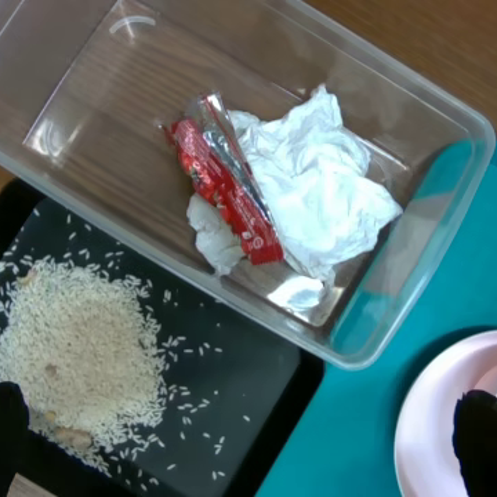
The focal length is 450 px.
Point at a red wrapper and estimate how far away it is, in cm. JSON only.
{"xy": [229, 187], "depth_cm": 32.3}
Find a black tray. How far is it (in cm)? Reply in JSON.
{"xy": [242, 394], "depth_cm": 36.0}
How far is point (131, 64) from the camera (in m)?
0.375
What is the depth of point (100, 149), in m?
0.369
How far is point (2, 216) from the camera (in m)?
0.350
